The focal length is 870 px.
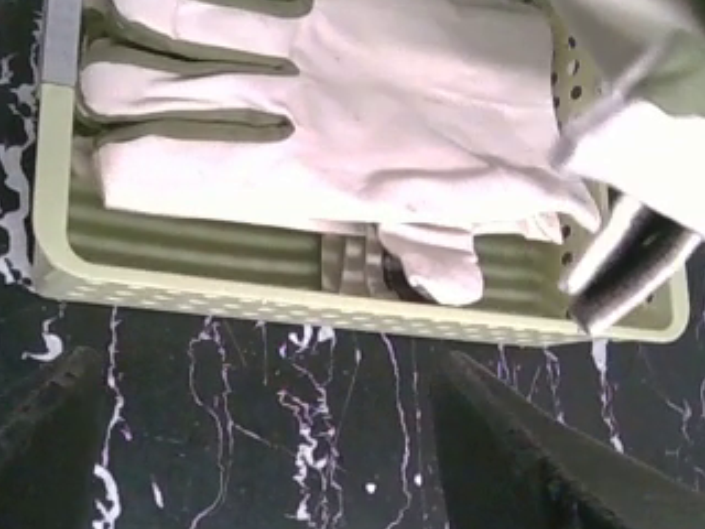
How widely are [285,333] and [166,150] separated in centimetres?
11.1

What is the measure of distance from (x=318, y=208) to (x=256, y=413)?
0.096 m

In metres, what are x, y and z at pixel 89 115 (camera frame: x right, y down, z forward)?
(-0.102, -0.057, 0.325)

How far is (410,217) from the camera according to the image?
37.6 centimetres

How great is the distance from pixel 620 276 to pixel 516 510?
0.180 m

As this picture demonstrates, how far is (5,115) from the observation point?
0.350m

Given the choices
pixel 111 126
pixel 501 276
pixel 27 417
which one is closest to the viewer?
pixel 27 417

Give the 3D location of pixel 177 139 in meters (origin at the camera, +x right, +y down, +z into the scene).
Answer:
(-0.068, -0.048, 0.328)

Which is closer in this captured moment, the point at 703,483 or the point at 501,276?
the point at 501,276

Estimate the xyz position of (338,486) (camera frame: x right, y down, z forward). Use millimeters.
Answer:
(-7, 100, 393)

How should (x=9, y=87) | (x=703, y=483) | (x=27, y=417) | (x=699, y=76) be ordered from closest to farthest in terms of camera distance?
(x=27, y=417) → (x=699, y=76) → (x=9, y=87) → (x=703, y=483)

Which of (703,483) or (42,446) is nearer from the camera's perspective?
(42,446)

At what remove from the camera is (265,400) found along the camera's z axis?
38.3cm

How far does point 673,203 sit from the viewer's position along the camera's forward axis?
207 millimetres

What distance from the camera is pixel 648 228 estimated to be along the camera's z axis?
25.8 cm

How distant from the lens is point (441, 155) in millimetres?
405

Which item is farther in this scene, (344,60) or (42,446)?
(344,60)

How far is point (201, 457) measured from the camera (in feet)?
1.187

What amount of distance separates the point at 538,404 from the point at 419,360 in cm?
7.7

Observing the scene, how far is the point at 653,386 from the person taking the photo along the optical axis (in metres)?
0.510

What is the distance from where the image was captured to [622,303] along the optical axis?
0.270 m

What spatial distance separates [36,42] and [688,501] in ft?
1.134

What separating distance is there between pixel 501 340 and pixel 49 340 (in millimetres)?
221
